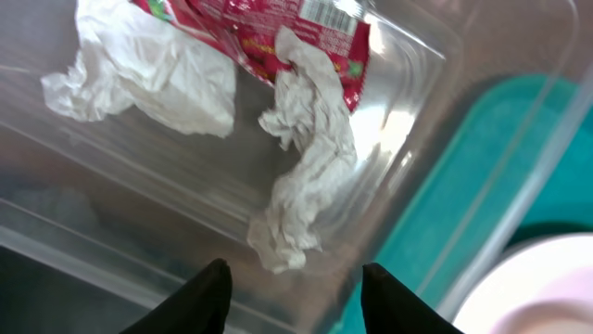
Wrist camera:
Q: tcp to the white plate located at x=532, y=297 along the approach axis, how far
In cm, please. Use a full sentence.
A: For the fingertips to be even with the white plate located at x=532, y=297, the arm must advance 9.3 cm.
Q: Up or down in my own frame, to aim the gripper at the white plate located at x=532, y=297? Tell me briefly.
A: It's down.
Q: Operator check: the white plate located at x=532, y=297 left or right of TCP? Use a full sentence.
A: Relative to the end effector, the white plate located at x=532, y=297 falls on the right.
